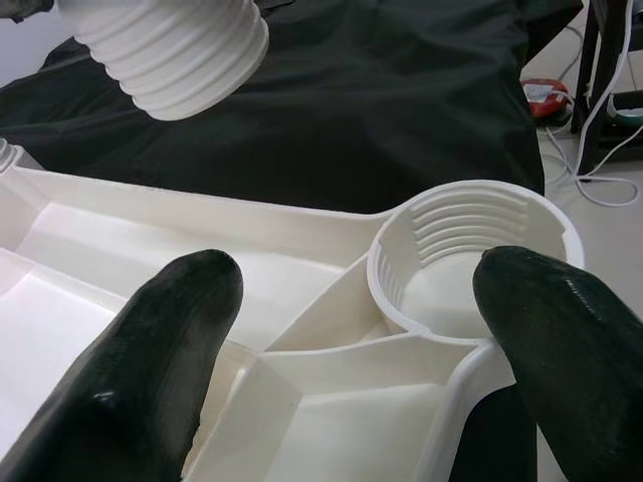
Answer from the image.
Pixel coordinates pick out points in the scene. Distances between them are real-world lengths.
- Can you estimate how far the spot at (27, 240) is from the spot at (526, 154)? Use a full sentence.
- A string stretched from the spot at (526, 154) to the spot at (27, 240) would measure 32.5 centimeters.
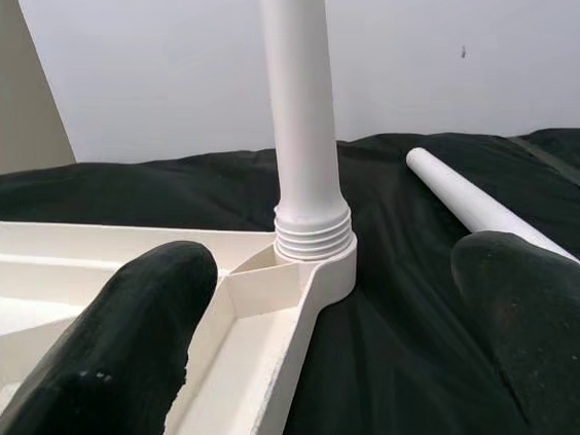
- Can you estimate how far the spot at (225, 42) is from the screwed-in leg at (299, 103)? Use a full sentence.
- A string stretched from the screwed-in leg at (299, 103) to the spot at (225, 42) would measure 32.0 centimeters.
